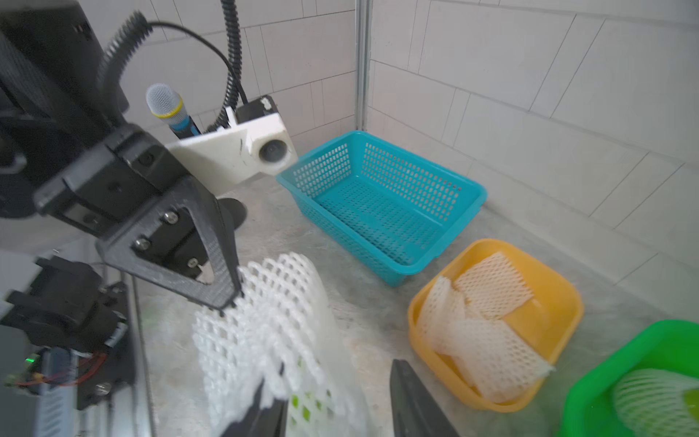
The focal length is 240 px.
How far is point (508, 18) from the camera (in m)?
0.429
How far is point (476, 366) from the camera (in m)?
0.315
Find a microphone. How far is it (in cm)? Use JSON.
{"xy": [166, 105], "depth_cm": 40.7}
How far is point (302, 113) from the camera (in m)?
0.723
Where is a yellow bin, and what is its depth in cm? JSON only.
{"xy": [544, 321], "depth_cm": 39.4}
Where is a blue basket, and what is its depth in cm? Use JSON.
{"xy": [394, 207], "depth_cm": 58.8}
